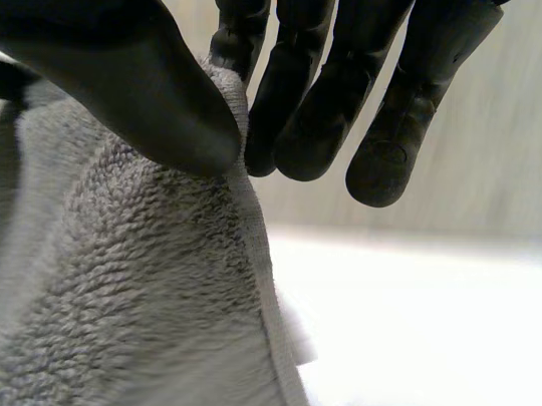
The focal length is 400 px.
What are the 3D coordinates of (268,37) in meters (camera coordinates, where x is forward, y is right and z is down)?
(0.675, -0.005, -0.283)

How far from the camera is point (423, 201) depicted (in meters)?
0.622

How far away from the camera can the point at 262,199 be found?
2.470 feet

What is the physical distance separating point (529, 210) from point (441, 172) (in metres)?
0.124

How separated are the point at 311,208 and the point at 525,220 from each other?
318mm

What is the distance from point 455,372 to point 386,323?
94 mm

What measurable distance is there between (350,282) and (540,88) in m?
0.351

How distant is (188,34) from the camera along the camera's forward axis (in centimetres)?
74.5

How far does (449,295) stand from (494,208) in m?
0.172

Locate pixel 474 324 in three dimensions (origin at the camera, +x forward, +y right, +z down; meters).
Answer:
(0.422, 0.212, 0.127)

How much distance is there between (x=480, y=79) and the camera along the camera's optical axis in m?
0.553

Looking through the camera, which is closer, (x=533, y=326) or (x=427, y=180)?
(x=533, y=326)

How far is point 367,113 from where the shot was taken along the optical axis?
2.067ft

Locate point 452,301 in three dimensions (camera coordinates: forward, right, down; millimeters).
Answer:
(475, 213, 116)

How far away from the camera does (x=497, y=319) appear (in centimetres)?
42.8

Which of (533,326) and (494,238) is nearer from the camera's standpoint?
(533,326)

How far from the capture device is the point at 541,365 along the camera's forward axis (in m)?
0.348

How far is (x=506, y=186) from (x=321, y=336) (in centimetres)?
35.4

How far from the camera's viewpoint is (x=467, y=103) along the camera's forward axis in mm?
566

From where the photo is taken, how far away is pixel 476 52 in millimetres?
548
